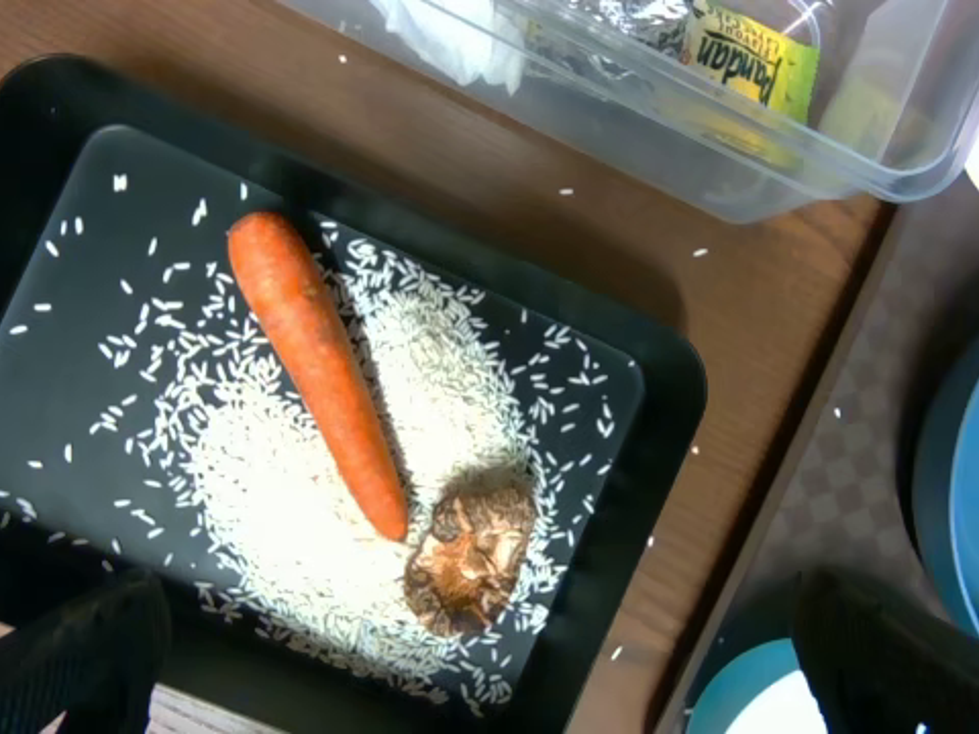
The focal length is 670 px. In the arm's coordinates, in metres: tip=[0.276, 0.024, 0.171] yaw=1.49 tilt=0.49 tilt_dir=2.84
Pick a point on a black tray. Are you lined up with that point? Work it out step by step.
Black tray: pixel (72, 121)
Going straight down, the gripper lands at: (429, 459)
Error right in the picture ≈ -0.138 m
Error up in the picture ≈ 0.130 m
Picture right, in the arm's axes = (cos(yaw), sin(yaw)) = (cos(1.49), sin(1.49)) = (0.081, 0.997)
Picture up, in the arm's axes = (-sin(yaw), cos(yaw)) = (-0.997, 0.081)
Move = error right * picture right + error up * picture up = -0.138 * (0.081, 0.997) + 0.130 * (-0.997, 0.081) = (-0.141, -0.127) m
New position = tip + move = (0.276, 0.024) + (-0.141, -0.127) = (0.135, -0.103) m
Length of the move = sqrt((-0.141)^2 + (-0.127)^2) = 0.190 m
Lined up (within 0.02 m)? 0.190 >= 0.02, so no
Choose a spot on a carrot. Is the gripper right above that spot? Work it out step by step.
Carrot: pixel (288, 298)
Going straight down, the gripper lands at: (429, 459)
Error right in the picture ≈ -0.053 m
Error up in the picture ≈ 0.061 m
Picture right, in the arm's axes = (cos(yaw), sin(yaw)) = (cos(1.49), sin(1.49)) = (0.081, 0.997)
Picture up, in the arm's axes = (-sin(yaw), cos(yaw)) = (-0.997, 0.081)
Move = error right * picture right + error up * picture up = -0.053 * (0.081, 0.997) + 0.061 * (-0.997, 0.081) = (-0.065, -0.048) m
New position = tip + move = (0.276, 0.024) + (-0.065, -0.048) = (0.211, -0.024) m
Length of the move = sqrt((-0.065)^2 + (-0.048)^2) = 0.081 m
Lined up (within 0.02 m)? 0.081 >= 0.02, so no
